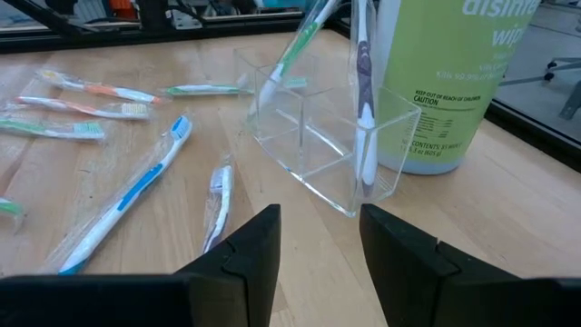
gap fingertips the toothbrush at (182,127):
22 centimeters
